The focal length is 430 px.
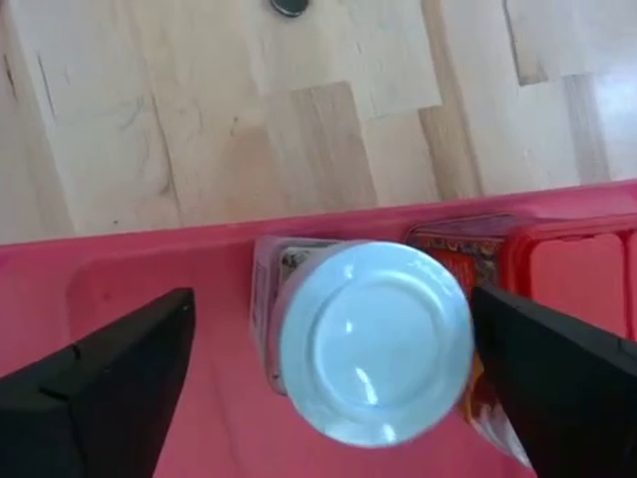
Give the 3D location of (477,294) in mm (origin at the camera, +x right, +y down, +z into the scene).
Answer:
(38, 13, 106)

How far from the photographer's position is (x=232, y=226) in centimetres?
19.2

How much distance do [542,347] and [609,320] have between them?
2.88 inches

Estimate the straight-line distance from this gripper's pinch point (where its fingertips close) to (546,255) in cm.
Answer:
6.7

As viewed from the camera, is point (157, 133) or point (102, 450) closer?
point (102, 450)

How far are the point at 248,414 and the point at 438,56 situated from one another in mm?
191

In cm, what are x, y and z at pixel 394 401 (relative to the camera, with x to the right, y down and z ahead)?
(1.6, 3.4, 9.2)

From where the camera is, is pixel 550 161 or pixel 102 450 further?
pixel 550 161

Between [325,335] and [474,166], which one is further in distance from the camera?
[474,166]

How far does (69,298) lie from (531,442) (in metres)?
0.174

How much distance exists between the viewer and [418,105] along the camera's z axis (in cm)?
20.9

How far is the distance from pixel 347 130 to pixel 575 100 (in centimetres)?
12.5

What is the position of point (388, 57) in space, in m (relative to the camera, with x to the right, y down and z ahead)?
(0.033, -0.086, 0.205)

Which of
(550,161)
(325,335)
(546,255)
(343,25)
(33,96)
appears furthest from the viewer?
(550,161)

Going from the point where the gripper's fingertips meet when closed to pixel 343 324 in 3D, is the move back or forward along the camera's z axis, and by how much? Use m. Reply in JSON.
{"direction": "back", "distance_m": 0.020}

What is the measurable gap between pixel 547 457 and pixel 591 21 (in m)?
0.234

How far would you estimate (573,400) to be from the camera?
0.076 meters

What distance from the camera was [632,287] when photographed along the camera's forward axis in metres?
0.139

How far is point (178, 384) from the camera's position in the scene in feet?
0.308

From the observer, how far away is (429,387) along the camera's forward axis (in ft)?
0.308

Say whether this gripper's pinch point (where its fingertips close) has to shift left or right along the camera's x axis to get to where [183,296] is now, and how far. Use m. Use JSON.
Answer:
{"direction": "left", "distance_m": 0.037}

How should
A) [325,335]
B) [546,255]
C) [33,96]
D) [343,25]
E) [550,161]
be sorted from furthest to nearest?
[550,161] → [343,25] → [33,96] → [546,255] → [325,335]

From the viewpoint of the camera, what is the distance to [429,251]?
180mm

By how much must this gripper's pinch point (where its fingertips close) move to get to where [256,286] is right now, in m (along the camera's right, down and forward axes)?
(-0.031, 0.001, 0.063)

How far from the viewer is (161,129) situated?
0.184 m

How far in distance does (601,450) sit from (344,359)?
0.045 m

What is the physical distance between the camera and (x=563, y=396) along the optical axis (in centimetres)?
7.8
